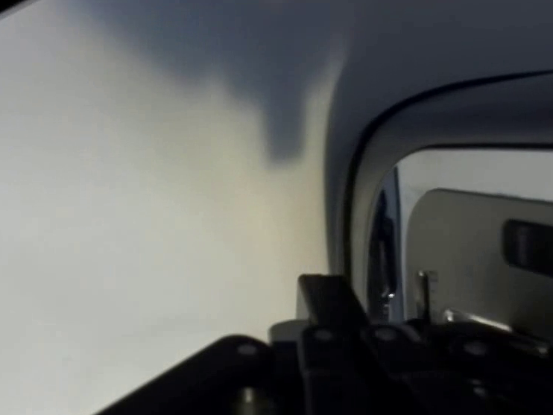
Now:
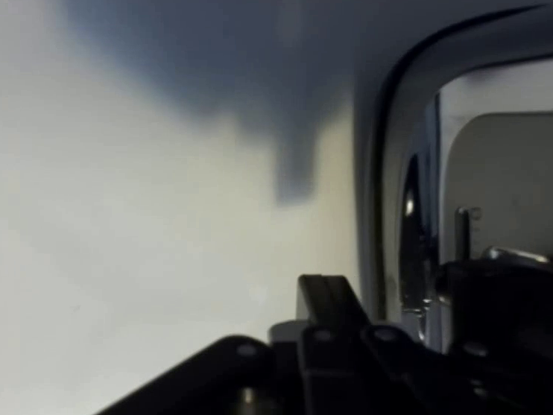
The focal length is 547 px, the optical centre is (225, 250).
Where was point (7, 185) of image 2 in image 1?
[0, 245]
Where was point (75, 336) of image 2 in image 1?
[65, 386]
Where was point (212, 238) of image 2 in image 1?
[194, 291]
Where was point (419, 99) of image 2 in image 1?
[382, 166]
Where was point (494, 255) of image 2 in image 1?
[449, 315]
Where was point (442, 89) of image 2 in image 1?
[400, 162]
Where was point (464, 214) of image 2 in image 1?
[424, 277]
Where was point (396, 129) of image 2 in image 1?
[363, 193]
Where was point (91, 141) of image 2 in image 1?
[80, 203]
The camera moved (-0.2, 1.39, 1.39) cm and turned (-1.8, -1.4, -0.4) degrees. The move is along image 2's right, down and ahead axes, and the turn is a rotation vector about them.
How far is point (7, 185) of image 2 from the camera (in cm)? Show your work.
Match in image 1: (0, 245)
Lens distortion: small
Corrected for the turn = (0, 245) rotated by (1.8, 1.4, 0.4) degrees = (15, 226)
Shift in y = 226 - 185 = 41 px
Pixels from centre = 226 - 250 = -24 px
Depth = (focal length * move down - pixels from centre * move ahead) / shift = (547 * 1.39 - (-24) * 1.39) / 41 = (760.33 - (-33.36)) / 41 = 793.69 / 41 = 19.4 cm
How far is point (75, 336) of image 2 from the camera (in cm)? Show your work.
Match in image 1: (65, 386)
Lens distortion: small
Corrected for the turn = (65, 386) rotated by (1.8, 1.4, 0.4) degrees = (80, 366)
Shift in y = 366 - 336 = 30 px
Pixels from centre = 366 - 250 = 116 px
Depth = (focal length * move down - pixels from centre * move ahead) / shift = (547 * 1.39 - 116 * 1.39) / 30 = (760.33 - 161.24) / 30 = 599.09 / 30 = 20.0 cm
